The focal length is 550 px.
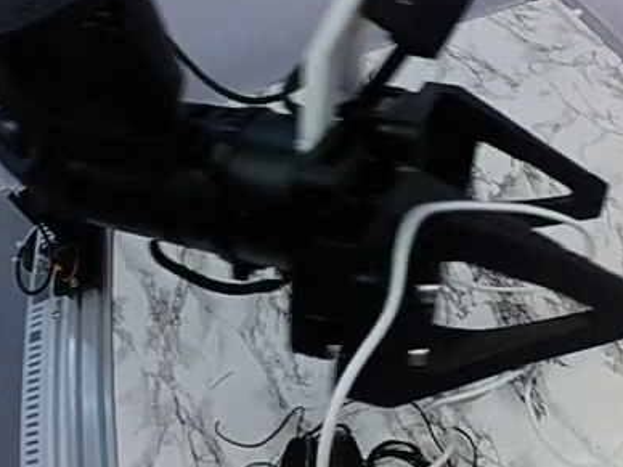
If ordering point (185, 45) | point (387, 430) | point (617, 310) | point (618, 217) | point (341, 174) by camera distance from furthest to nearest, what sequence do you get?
point (185, 45), point (618, 217), point (387, 430), point (341, 174), point (617, 310)

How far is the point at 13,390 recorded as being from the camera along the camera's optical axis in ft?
1.885

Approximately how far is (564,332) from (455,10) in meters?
0.094

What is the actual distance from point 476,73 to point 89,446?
63.8 centimetres

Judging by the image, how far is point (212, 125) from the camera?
18.8cm

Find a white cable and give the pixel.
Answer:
(371, 339)

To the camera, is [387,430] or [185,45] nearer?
[387,430]

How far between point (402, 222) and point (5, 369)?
63.1 centimetres

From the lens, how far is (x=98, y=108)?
0.521 feet

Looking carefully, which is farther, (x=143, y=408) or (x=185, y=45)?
(x=185, y=45)

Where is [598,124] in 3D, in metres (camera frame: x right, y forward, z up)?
(0.335, 0.579, 0.122)

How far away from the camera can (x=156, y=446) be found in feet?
1.626

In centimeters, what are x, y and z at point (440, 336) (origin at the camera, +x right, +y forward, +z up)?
(3.7, 15.4, -3.0)

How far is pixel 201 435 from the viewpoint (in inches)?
19.39

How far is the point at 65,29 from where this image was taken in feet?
0.437

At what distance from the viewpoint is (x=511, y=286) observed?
1.638 ft

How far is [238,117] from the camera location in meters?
0.189

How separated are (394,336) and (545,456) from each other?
0.345 m
